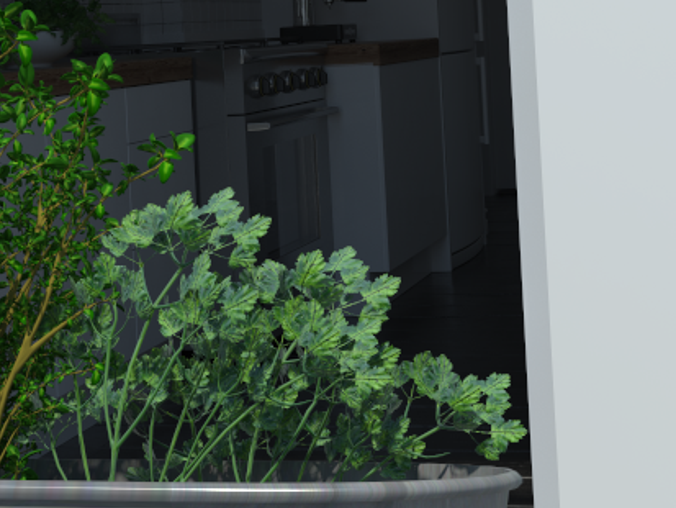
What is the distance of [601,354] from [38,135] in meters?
2.03

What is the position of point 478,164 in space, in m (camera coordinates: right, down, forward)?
(0.57, -0.36, 5.90)

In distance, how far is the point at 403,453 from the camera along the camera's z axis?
26.2 inches

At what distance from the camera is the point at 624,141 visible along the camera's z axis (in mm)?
1520

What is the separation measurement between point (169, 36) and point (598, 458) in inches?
140

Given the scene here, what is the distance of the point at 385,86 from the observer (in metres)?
4.72

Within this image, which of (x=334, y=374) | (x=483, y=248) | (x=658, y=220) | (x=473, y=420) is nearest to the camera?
(x=334, y=374)

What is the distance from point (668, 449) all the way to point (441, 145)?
153 inches

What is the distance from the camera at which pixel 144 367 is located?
2.16ft

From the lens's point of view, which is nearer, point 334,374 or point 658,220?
point 334,374

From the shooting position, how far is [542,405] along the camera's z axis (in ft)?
5.64

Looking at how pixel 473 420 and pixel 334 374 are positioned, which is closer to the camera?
pixel 334 374

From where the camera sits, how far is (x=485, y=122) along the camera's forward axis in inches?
234

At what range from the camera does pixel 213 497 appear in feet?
1.70

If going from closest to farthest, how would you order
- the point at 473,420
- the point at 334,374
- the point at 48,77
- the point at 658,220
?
the point at 334,374 → the point at 473,420 → the point at 658,220 → the point at 48,77

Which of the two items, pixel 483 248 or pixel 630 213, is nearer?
pixel 630 213

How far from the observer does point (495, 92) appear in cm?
767

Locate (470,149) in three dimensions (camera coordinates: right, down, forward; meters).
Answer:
(0.52, -0.40, 5.73)

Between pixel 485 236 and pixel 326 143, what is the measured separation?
1.52 meters

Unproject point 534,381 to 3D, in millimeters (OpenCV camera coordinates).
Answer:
(229, 146, 1717)

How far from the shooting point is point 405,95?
16.2ft

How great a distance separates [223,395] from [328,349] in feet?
0.19

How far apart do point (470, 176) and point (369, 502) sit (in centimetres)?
524
